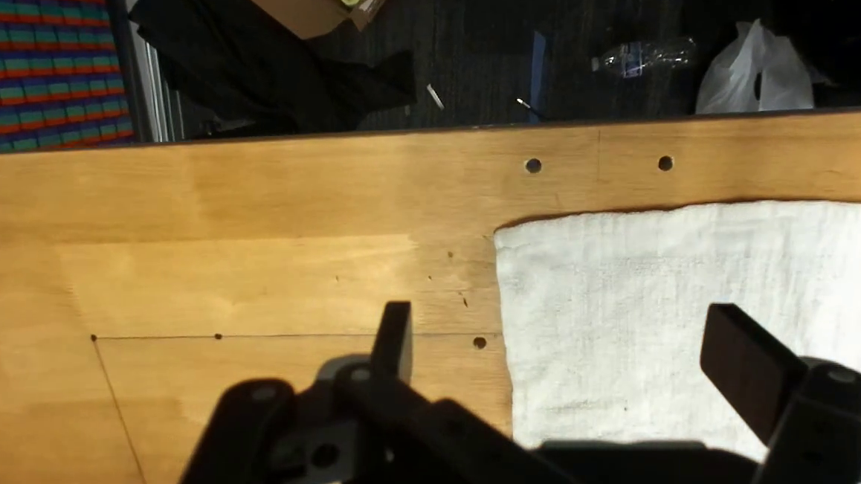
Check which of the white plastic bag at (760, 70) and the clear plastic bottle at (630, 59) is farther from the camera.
clear plastic bottle
